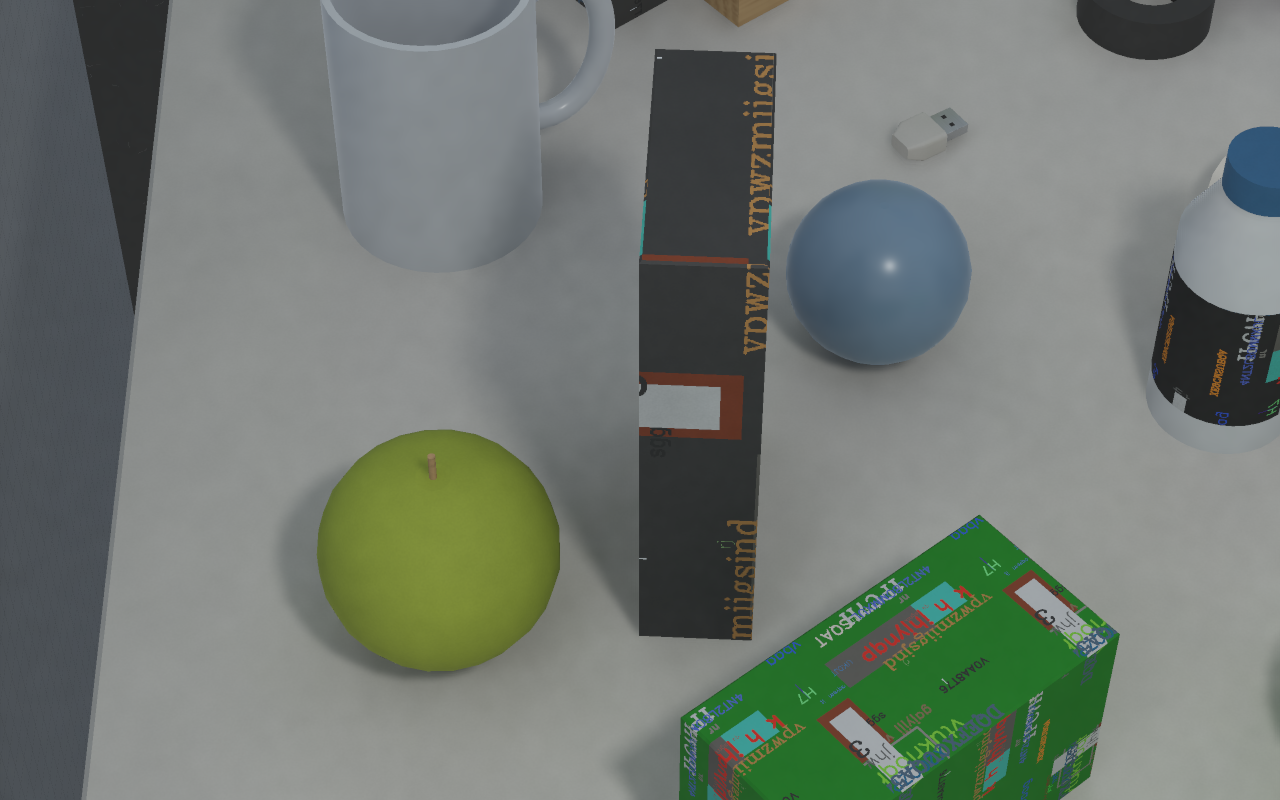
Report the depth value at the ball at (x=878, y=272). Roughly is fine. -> 98 centimetres
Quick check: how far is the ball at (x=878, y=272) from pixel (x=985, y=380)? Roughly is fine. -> 7 centimetres
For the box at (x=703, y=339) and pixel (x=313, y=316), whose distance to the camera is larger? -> pixel (x=313, y=316)
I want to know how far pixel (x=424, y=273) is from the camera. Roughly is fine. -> 106 centimetres
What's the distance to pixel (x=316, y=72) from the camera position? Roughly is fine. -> 113 centimetres
